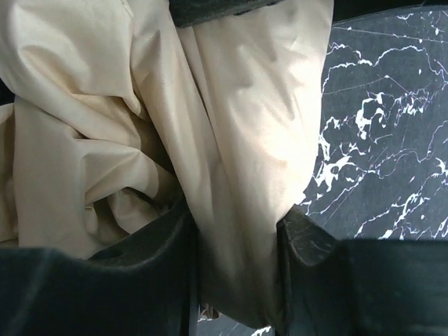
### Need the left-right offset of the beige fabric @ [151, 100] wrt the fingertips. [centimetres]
left: 2.2 centimetres

